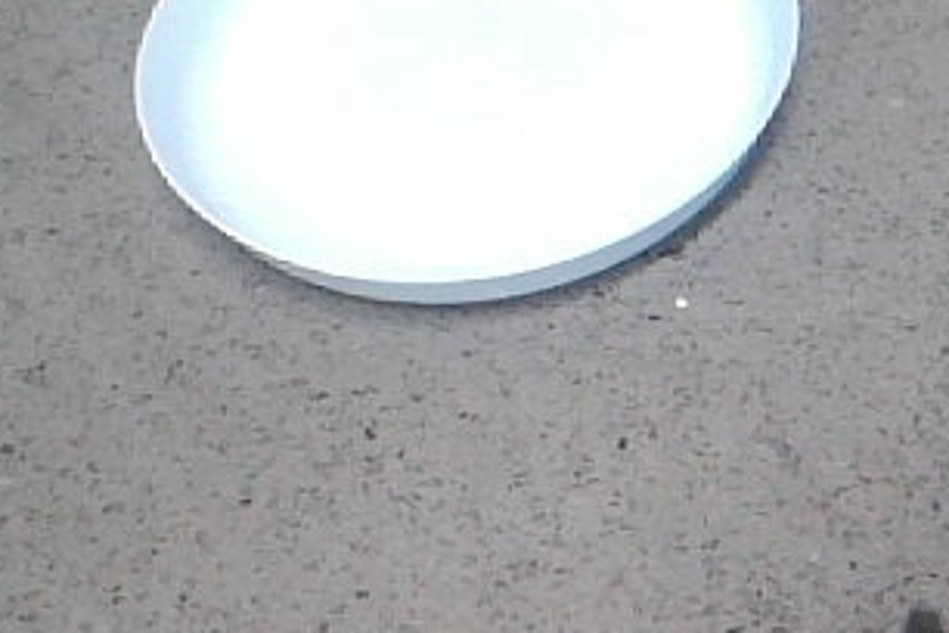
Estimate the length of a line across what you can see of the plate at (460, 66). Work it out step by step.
Physical size ≈ 18.0 cm
Edges: (136, 102), (796, 29)
Size in pixels = √((796 − 136)² + (102 − 29)²) = 664 px
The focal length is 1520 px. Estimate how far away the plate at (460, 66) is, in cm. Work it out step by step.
Depth = focal length × physical size / size in pixels = 1520 × 18.0 / 664 = 41.2 cm
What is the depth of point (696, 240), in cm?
39.6
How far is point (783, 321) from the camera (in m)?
0.378
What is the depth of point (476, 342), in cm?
38.2
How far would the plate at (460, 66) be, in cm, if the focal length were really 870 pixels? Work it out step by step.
Depth = focal length × physical size / size in pixels = 870 × 18.0 / 664 = 23.6 cm
